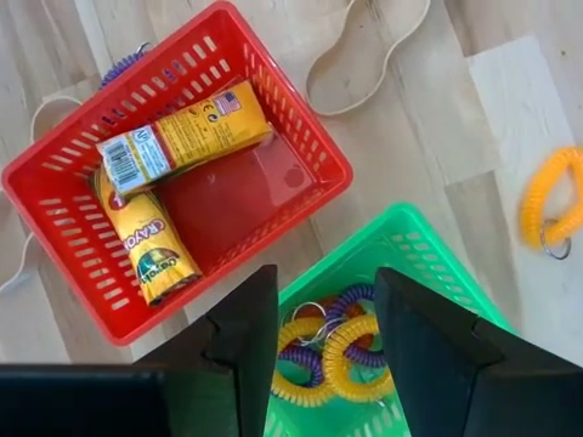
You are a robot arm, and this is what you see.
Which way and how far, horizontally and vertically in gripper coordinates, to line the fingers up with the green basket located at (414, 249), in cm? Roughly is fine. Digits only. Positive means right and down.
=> 6, 3
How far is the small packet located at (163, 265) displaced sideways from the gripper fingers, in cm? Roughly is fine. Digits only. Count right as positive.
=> -8
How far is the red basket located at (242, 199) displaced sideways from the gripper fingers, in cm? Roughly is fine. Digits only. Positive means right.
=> -4
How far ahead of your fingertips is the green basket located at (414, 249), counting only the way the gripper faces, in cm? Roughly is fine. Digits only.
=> 10
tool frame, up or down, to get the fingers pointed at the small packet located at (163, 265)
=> down
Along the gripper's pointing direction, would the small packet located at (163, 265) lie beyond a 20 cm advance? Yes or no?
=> No
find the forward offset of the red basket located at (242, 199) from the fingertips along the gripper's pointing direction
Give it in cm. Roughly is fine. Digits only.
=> 14
